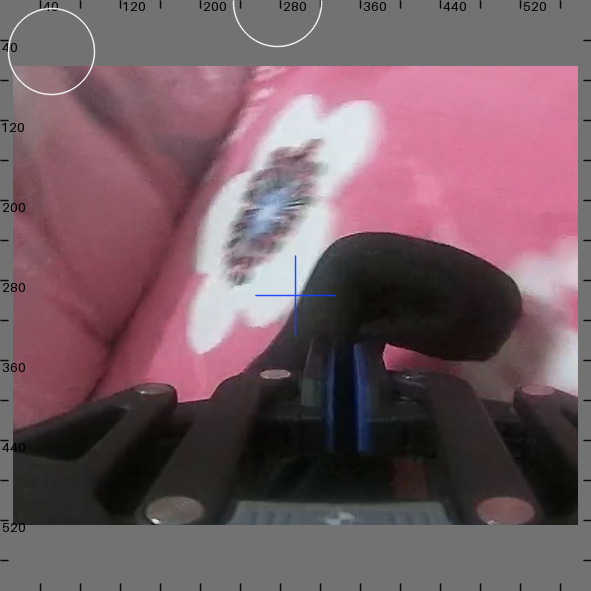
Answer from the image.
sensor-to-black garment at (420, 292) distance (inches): 5.8
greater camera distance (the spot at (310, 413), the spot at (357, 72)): spot at (357, 72)
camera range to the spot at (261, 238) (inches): 16.5
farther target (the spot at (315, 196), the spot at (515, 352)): spot at (315, 196)
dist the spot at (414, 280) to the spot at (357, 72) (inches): 12.2
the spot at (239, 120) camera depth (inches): 24.1
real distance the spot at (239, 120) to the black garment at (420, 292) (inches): 20.3
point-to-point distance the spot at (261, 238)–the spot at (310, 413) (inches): 13.2
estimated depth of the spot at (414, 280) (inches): 5.8
